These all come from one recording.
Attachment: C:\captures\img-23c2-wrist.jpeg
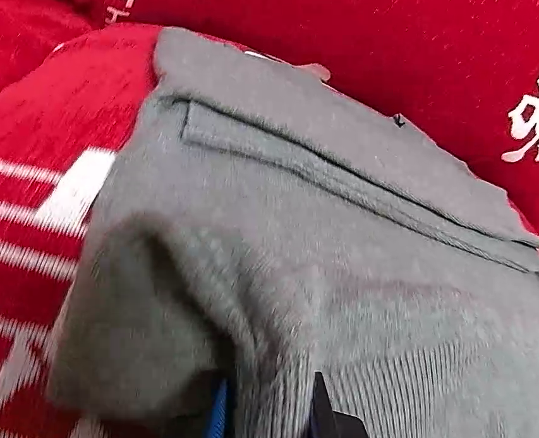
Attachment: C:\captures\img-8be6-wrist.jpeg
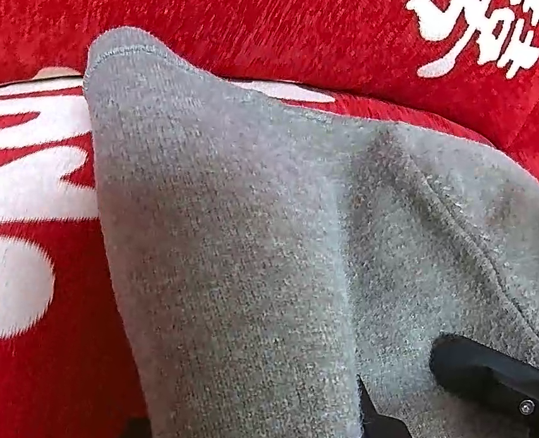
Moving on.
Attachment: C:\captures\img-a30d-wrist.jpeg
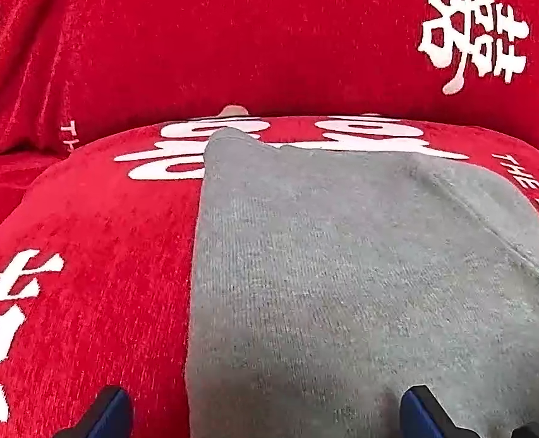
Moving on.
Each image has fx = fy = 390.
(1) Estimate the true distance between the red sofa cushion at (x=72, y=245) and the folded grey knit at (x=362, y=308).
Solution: 22.8 centimetres
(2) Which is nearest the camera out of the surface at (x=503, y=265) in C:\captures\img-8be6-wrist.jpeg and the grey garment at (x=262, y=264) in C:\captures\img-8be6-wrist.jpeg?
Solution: The grey garment at (x=262, y=264) in C:\captures\img-8be6-wrist.jpeg
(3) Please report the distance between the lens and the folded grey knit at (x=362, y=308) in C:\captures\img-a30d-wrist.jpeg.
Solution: 15.2 centimetres
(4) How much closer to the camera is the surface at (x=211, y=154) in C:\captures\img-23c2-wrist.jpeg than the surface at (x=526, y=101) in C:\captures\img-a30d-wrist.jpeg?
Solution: 29.6 centimetres
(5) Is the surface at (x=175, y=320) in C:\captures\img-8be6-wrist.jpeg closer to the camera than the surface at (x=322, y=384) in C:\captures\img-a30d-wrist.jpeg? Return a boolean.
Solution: True
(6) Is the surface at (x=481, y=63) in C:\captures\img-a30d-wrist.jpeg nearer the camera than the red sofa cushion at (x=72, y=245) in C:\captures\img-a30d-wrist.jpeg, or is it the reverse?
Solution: The red sofa cushion at (x=72, y=245) in C:\captures\img-a30d-wrist.jpeg
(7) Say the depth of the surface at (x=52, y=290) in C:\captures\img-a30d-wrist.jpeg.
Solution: 23.3 centimetres
